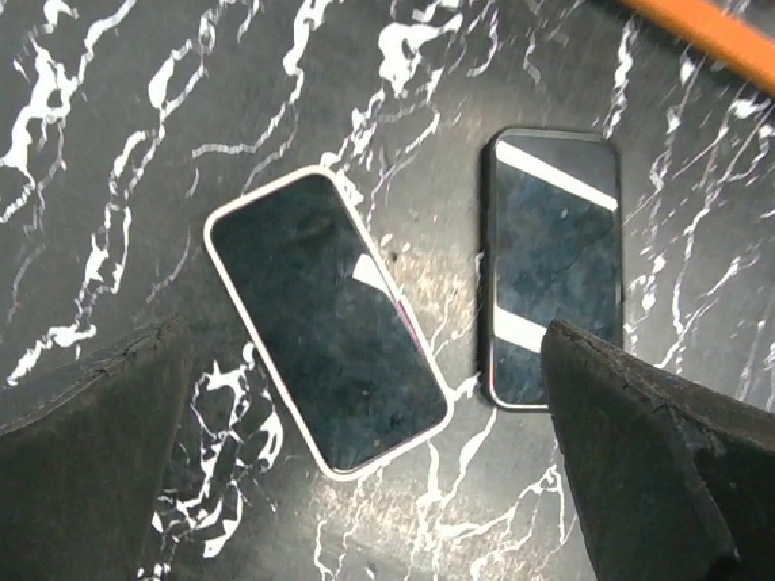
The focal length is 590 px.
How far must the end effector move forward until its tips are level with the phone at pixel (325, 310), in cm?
9.1 cm.

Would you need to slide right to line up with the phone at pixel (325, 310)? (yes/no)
No.

